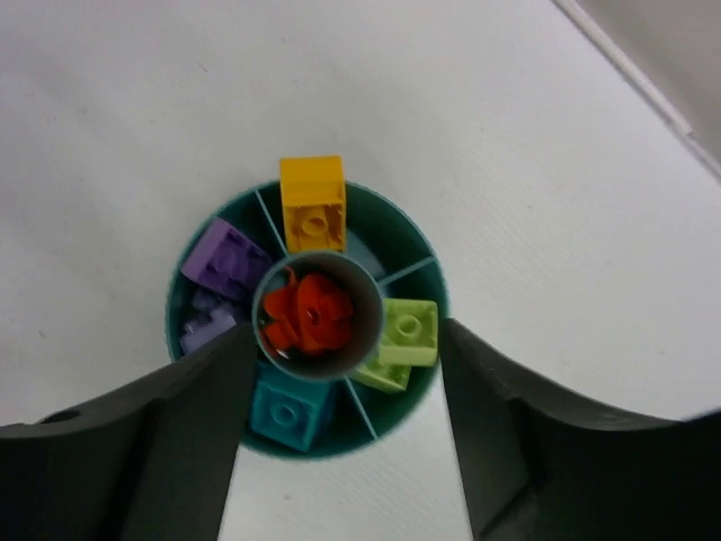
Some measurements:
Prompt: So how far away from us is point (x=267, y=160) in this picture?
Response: About 329 millimeters.

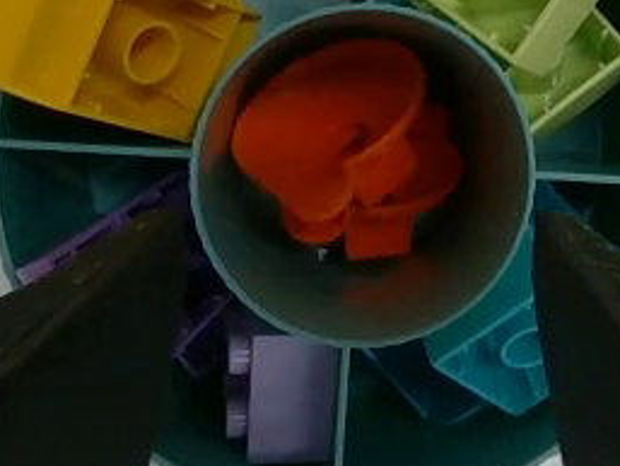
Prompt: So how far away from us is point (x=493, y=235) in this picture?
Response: About 180 millimeters.

